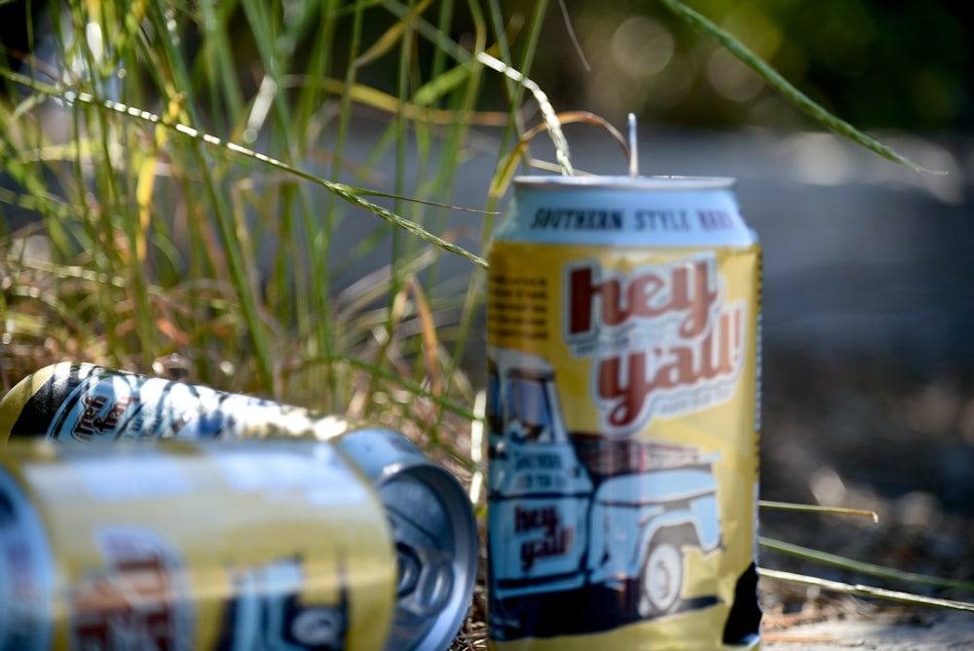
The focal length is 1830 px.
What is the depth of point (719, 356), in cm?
44.7
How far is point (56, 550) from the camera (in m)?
0.379
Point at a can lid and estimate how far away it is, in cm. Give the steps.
Location: (625, 182)
Endpoints: (514, 182), (734, 182)
Apparent size = 734 - 514 = 220 px
Physical size ≈ 5.4 cm
Distance from the camera = focal length × physical size / apparent size = 1830 × 5.4 / 220 = 44.9 cm
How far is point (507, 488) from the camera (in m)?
0.453
